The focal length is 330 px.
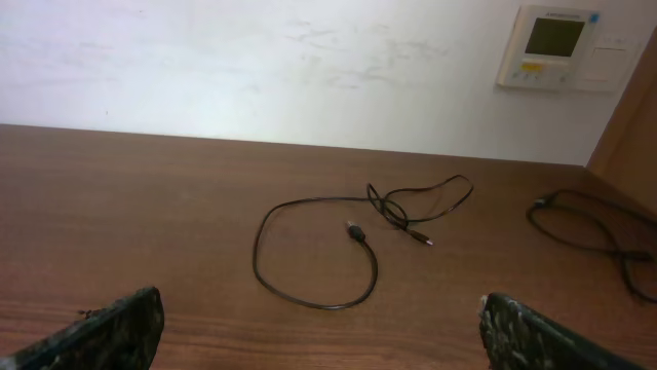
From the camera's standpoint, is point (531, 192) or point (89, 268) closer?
point (89, 268)

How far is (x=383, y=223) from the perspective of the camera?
1.408 ft

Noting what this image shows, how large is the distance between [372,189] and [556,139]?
413 millimetres

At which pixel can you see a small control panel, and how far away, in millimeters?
(559, 46), 541 millimeters

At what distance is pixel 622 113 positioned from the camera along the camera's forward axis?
602mm

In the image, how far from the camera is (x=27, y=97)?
0.57 m

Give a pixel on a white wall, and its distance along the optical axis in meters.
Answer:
[205, 62], 0.552 meters

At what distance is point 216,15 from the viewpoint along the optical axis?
0.52 m

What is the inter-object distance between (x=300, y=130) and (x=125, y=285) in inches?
15.31

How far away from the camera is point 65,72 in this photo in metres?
0.55

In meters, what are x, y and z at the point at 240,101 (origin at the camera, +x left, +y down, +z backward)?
(0.149, -0.145, -0.586)

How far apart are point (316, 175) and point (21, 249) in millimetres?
361

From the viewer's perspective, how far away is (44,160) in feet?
1.61

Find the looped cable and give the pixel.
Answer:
(255, 255)

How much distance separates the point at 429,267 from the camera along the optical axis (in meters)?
0.36

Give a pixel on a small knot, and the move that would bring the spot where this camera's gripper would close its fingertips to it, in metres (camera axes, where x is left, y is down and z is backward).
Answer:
[387,209], offset (-0.085, 0.000, -0.361)

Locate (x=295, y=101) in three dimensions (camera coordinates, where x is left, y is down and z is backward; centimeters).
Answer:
(5.4, -14.6, -58.8)

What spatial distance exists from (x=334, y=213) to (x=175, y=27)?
38.9 centimetres

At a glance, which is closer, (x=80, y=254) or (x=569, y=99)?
(x=80, y=254)

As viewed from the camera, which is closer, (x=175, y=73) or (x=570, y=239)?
(x=570, y=239)

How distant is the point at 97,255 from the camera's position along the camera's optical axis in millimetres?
336
